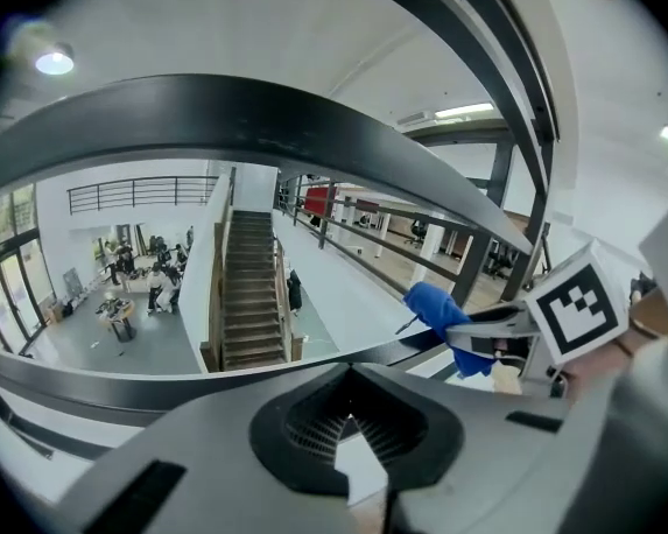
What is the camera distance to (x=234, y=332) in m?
3.249

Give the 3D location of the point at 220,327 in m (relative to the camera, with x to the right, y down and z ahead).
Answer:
(-2.342, 1.207, 3.197)

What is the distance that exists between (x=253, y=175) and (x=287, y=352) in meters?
6.567

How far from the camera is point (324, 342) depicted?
434.3 cm

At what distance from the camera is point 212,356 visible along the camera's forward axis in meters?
2.179

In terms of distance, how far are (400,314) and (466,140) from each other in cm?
87.1

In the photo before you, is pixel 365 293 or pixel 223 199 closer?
pixel 365 293

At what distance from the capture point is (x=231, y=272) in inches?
155.73

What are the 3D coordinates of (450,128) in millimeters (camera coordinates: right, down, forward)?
(455, -567, 518)

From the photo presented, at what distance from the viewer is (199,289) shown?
2342 millimetres

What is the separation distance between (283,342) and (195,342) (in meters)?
1.874

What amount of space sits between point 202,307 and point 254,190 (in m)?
5.663

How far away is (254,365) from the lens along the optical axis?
305.1 cm

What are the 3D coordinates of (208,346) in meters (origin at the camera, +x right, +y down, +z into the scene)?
(-1.828, 1.120, 2.114)

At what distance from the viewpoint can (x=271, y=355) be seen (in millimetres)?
3275

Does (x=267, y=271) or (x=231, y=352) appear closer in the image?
(x=231, y=352)

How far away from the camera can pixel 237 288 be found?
3799 millimetres

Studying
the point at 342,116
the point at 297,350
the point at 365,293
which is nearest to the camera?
the point at 342,116

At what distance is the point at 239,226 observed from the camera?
4.747 meters

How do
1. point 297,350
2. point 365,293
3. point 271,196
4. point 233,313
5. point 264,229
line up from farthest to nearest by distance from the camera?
point 271,196 → point 264,229 → point 233,313 → point 297,350 → point 365,293

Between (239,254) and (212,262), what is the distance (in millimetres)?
1139

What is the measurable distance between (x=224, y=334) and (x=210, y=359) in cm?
106.2

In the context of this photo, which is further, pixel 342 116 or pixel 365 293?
pixel 365 293
